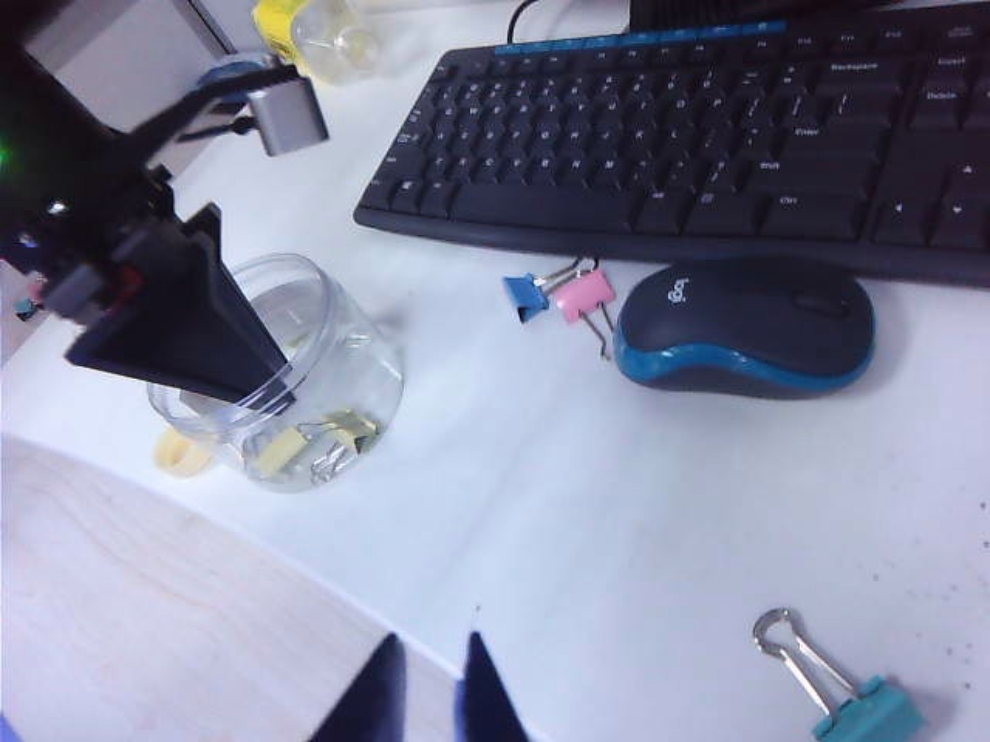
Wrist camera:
Ignoring horizontal offset, is the teal clip at pixel [877, 714] down or up from the keyboard at pixel [823, 139] in the frame? down
Is the mouse at pixel [778, 328] narrower than 38 mm or not? (yes/no) No.
Left or right: which way does the pink clip at pixel [590, 292] travel to reach the teal clip at pixel [877, 714] in this shot? right
How far should the mouse at pixel [778, 328] move left/right, up/down and forward/back, in the camera's frame, to reach where the pink clip at pixel [590, 292] is? (in millimetres) 59 to the left, 22 up, 80 forward
Across the image, toward the keyboard at pixel [823, 139], which way does the pink clip at pixel [590, 292] need to go? Left or right? right
does moving the keyboard at pixel [823, 139] to the teal clip at pixel [877, 714] mean bringing it closer to the camera or farther from the camera? closer
